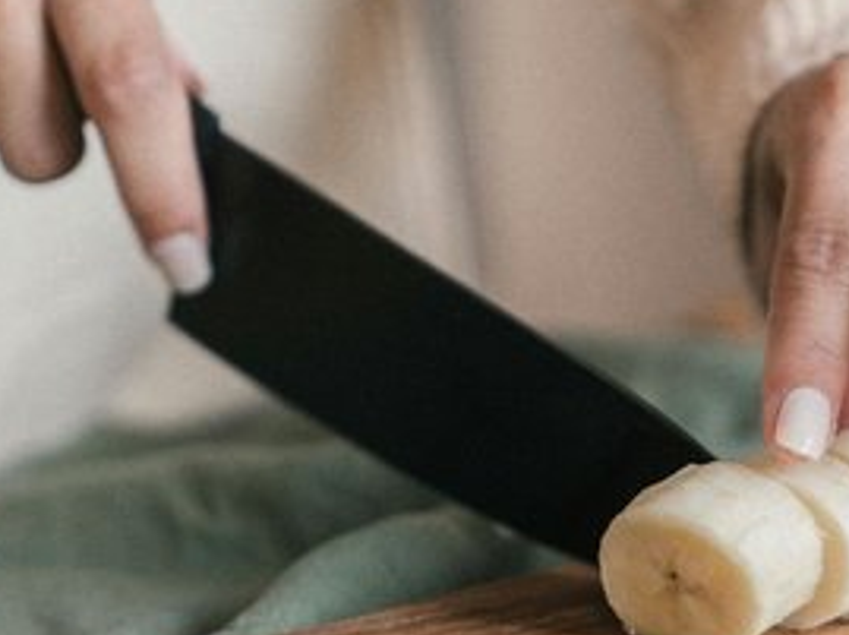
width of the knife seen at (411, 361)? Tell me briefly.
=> Somewhere near 1.4 inches.
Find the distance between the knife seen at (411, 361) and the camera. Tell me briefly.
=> About 25.7 inches from the camera.
